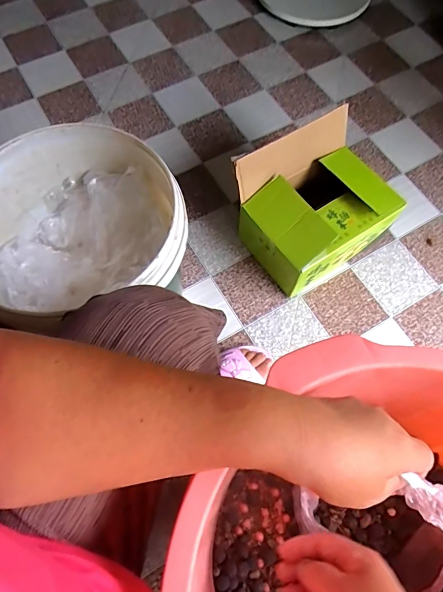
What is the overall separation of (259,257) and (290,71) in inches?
24.07

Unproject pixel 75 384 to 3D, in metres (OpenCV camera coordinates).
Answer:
(-0.092, 0.056, 0.248)

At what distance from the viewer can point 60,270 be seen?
1.969 ft

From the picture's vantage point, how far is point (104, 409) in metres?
0.244

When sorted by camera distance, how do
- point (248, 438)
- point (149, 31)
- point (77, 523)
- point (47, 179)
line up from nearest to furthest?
point (248, 438) < point (77, 523) < point (47, 179) < point (149, 31)

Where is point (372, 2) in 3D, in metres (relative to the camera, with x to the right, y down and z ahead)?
(0.469, -0.908, 1.226)

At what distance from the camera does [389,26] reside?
4.038ft

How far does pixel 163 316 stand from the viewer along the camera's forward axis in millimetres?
339

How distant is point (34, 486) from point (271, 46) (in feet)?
4.220

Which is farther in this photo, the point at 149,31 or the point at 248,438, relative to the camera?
the point at 149,31

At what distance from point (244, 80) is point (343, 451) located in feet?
3.643

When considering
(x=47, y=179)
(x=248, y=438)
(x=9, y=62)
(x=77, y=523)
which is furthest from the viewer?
(x=9, y=62)

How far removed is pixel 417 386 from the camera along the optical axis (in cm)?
35.9

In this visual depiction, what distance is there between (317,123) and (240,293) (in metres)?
0.370

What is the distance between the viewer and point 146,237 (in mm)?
653

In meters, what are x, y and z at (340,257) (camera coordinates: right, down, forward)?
(0.247, -0.081, 0.823)

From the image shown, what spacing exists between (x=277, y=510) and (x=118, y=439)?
297mm

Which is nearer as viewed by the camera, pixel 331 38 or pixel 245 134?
pixel 245 134

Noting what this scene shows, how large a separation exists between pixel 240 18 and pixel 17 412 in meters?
1.361

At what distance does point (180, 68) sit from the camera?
44.13 inches

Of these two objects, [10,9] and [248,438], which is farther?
[10,9]

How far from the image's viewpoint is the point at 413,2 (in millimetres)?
1292

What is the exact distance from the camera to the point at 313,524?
1.192 ft
